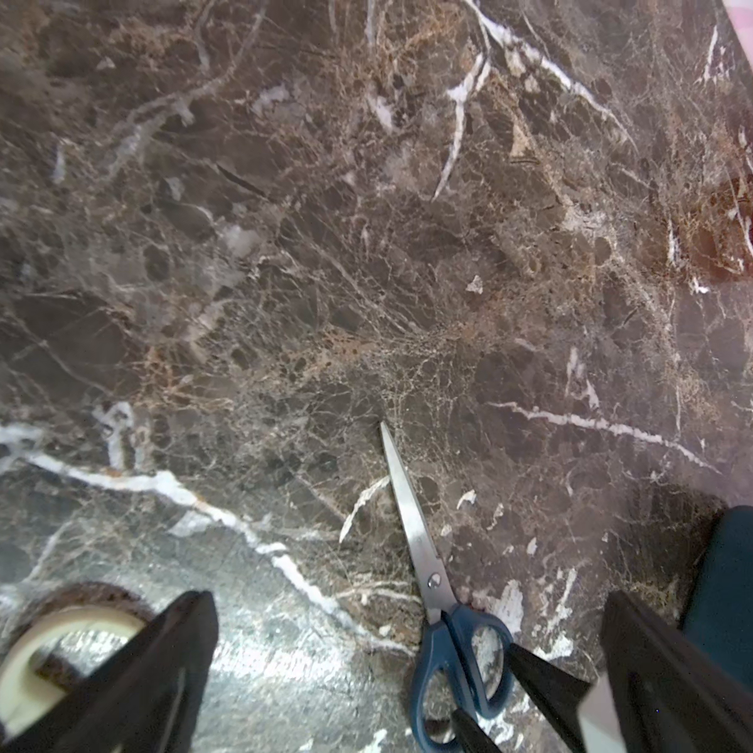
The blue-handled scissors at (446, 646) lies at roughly 210 millimetres from the camera.
